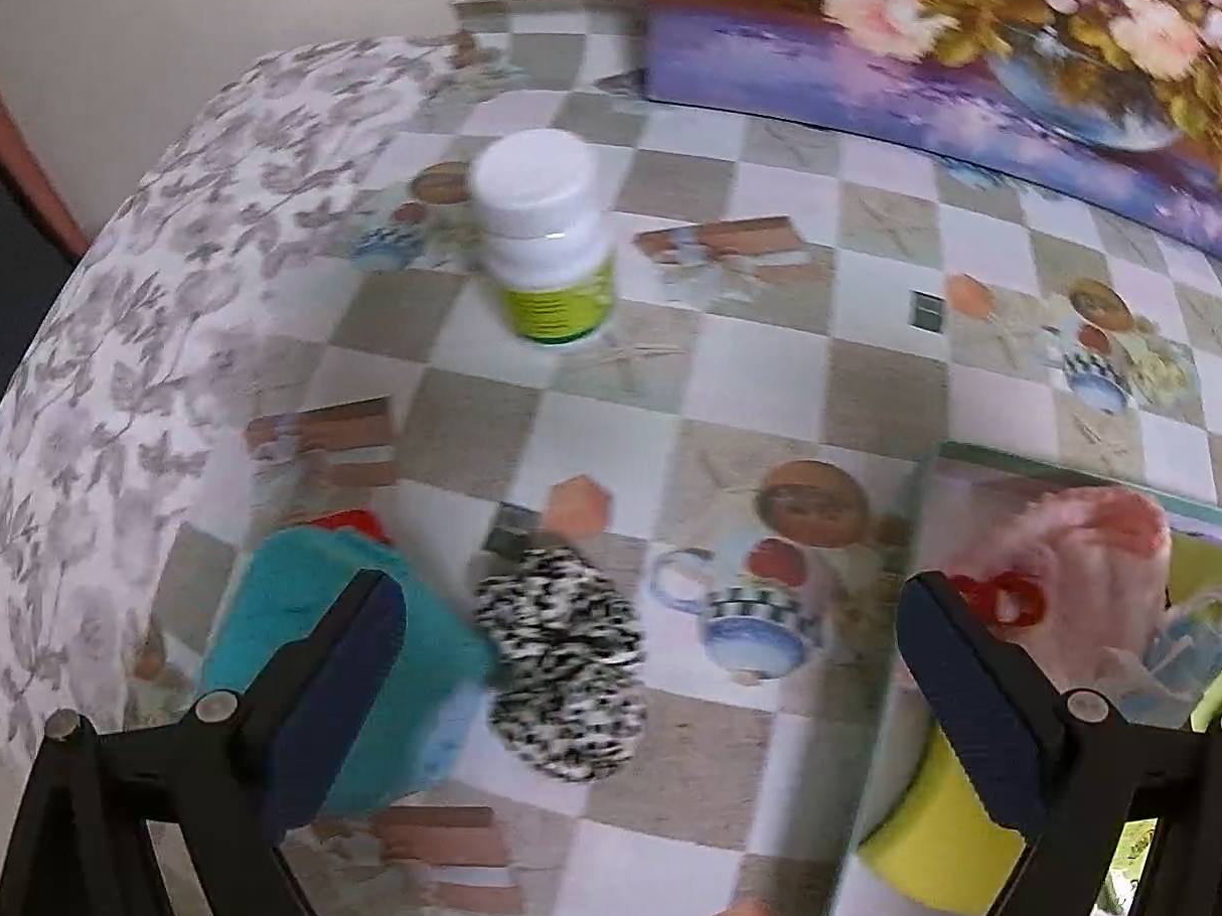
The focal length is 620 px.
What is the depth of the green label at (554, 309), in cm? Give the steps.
Physical span: about 4.9 cm
Edges: (512, 323), (614, 292)
Span in pixels = sqrt((614 - 512)^2 + (323 - 292)^2) = 107 px
Distance from the camera = focal length * physical span / span in pixels = 620 * 4.9 / 107 = 28.4 cm
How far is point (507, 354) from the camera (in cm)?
30.8
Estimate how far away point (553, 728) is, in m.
0.184
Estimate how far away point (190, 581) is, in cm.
25.0
